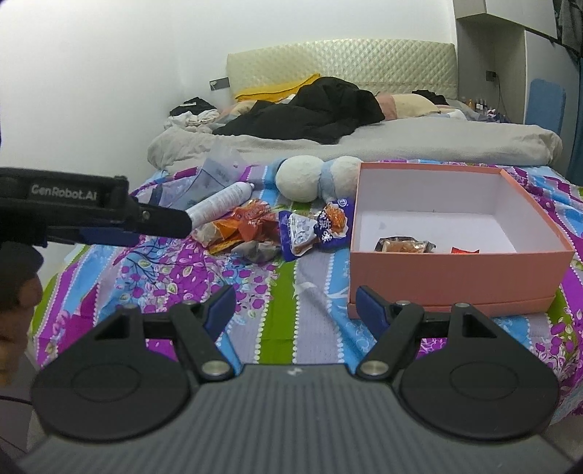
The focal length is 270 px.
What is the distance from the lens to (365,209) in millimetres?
595

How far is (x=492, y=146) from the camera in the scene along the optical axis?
714 mm

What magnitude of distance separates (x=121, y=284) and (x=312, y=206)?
1.476 feet

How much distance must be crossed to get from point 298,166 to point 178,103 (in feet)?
6.081

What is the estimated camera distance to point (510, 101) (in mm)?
1421

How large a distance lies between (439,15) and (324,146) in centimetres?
182.9

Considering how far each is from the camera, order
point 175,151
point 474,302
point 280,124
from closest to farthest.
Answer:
point 474,302, point 280,124, point 175,151

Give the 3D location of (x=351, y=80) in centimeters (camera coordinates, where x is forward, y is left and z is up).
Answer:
(177.1, -40.5, 107.7)

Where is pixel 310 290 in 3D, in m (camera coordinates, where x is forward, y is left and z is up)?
(0.402, -0.021, -0.099)

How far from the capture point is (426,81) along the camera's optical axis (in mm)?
1668

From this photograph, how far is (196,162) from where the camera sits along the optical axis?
88.9 cm

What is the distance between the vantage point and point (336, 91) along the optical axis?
3.289 ft

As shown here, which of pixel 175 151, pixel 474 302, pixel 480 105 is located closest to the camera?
pixel 474 302

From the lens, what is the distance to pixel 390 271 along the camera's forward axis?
30.1 cm

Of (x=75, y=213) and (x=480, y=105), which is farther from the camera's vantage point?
(x=480, y=105)

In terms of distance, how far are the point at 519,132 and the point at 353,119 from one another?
716mm

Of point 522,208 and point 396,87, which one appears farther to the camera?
point 396,87

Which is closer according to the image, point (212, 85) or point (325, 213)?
point (325, 213)

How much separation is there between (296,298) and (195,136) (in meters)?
0.846

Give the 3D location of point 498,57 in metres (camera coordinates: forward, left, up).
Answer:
(1.379, -1.617, 1.342)

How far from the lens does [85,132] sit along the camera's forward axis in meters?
1.034

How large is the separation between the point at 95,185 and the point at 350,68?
80.61 inches

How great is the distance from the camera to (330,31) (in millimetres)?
1653
